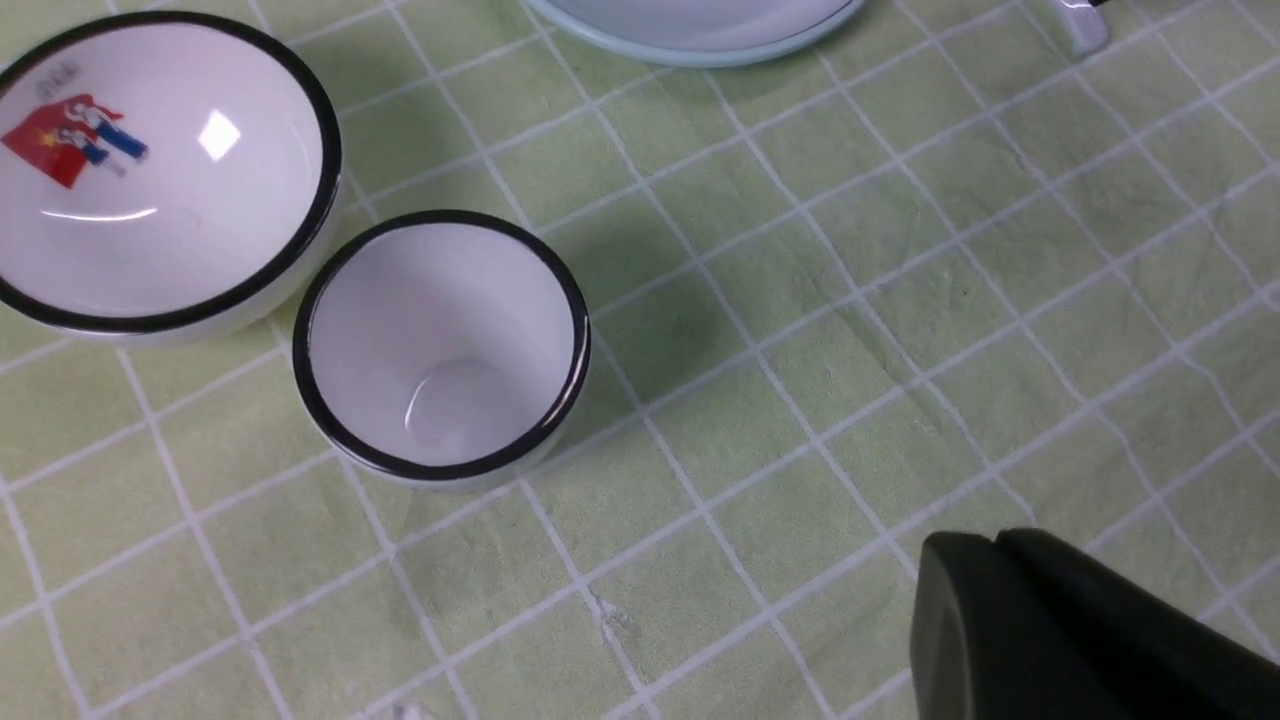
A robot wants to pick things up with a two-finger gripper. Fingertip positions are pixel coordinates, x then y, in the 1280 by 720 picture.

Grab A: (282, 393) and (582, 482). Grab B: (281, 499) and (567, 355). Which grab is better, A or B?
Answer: A

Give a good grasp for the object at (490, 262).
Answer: [[329, 451], [594, 378]]

